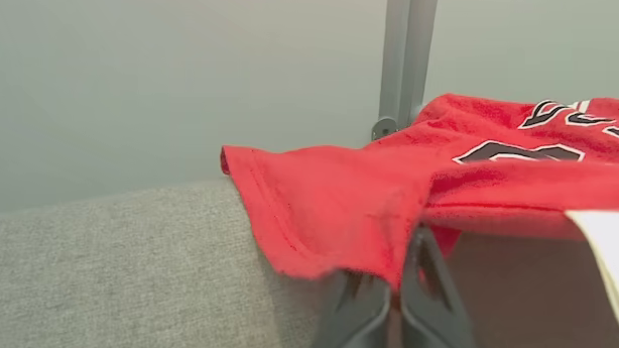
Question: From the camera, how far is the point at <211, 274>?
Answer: Roughly 216mm

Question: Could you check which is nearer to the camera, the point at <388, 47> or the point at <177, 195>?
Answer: The point at <177, 195>

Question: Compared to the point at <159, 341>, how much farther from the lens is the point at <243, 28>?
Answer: Roughly 356mm

